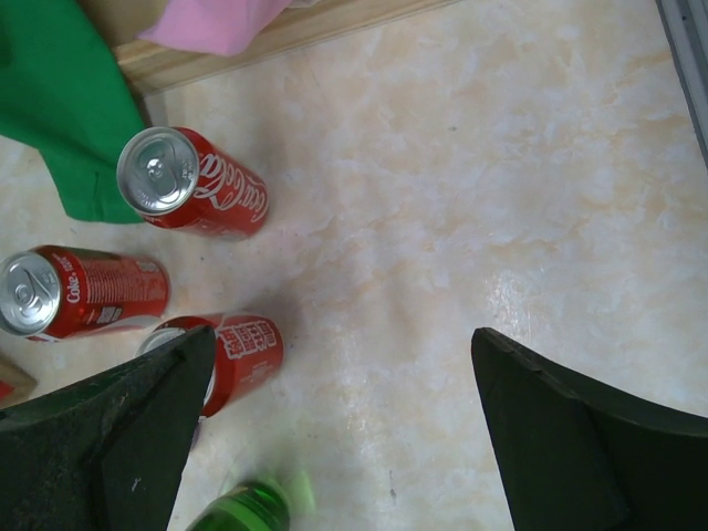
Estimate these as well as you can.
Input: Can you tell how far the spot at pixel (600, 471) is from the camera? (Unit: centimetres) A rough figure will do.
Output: 7 centimetres
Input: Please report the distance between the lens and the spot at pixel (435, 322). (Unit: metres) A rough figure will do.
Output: 0.34 metres
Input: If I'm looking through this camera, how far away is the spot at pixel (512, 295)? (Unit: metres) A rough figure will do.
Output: 0.33 metres
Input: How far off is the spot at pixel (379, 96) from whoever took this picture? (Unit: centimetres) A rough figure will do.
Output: 36 centimetres
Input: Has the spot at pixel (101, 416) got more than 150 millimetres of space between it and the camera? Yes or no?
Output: no
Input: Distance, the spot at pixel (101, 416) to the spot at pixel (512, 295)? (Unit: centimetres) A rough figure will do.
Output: 30 centimetres
